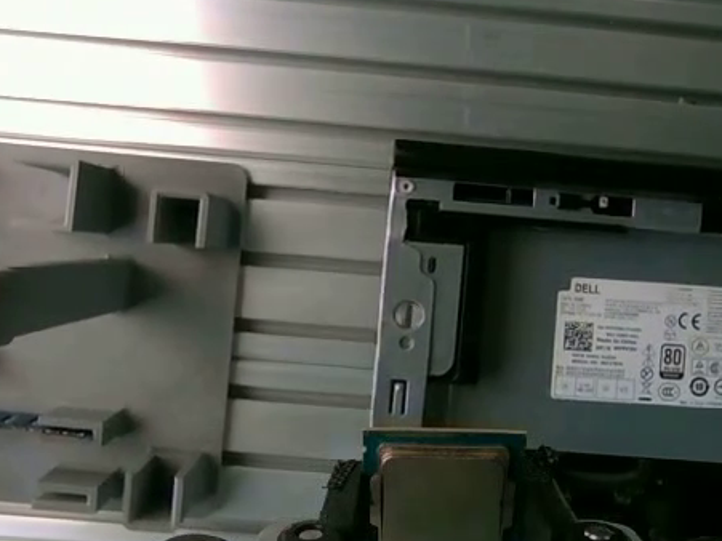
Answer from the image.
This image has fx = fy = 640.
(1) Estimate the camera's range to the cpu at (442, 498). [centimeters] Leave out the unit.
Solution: 15.1
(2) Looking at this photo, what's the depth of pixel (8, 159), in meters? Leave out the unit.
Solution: 0.379
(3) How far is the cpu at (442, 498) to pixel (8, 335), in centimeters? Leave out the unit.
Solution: 18.8
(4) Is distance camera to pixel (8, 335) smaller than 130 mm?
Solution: No.
